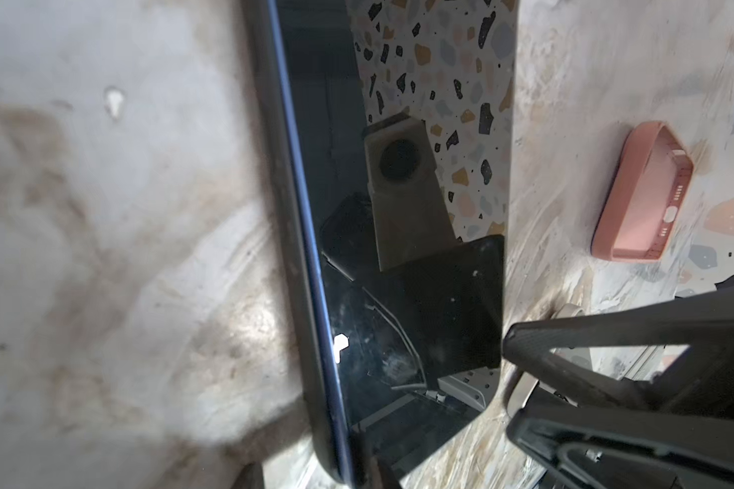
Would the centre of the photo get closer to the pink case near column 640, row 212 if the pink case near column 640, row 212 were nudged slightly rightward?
no
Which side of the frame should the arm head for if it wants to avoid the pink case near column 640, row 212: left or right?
left
